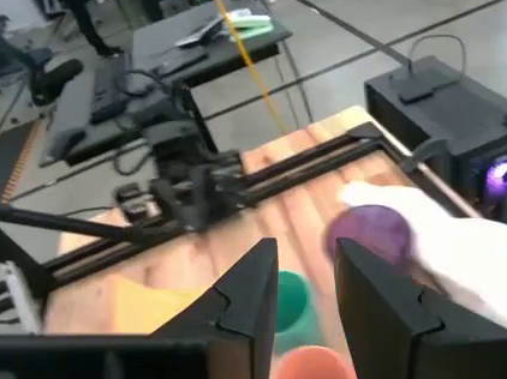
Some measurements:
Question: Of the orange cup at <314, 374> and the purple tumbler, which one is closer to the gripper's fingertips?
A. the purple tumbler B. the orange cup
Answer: B

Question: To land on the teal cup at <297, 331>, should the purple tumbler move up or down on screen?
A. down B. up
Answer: A

